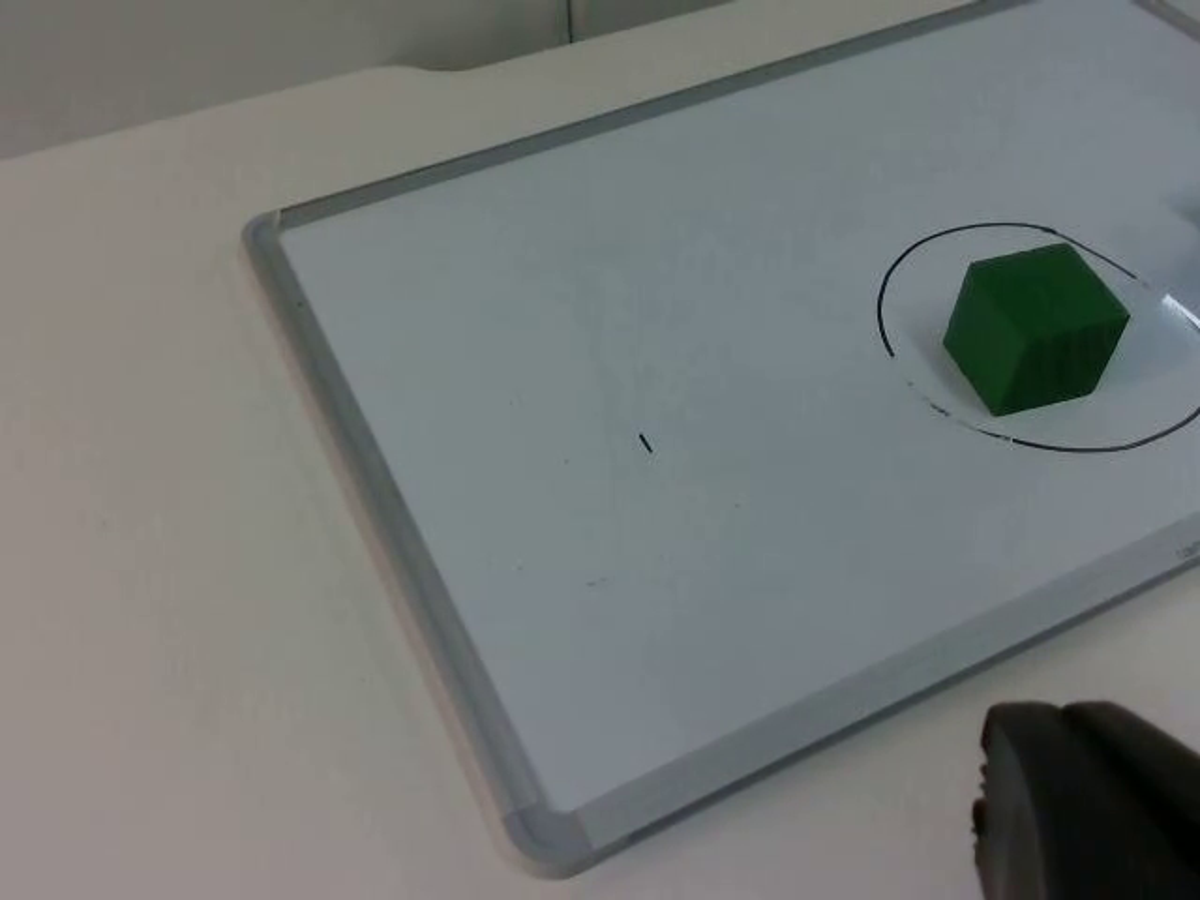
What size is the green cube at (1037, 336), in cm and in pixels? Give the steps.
Actual span ≈ 6.7 cm
Edges: (1018, 254), (1053, 402)
Span in pixels = √((1053 − 1018)² + (402 − 254)²) = 152 px
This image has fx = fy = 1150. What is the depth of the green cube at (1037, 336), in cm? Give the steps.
Distance = focal length × actual span / span in pixels = 1150 × 6.7 / 152 = 50.7 cm
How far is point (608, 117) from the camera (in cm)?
67.4
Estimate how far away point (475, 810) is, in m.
0.40
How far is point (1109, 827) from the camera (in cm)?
9.1
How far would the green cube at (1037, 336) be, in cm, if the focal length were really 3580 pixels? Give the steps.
Distance = focal length × actual span / span in pixels = 3580 × 6.7 / 152 = 157.8 cm
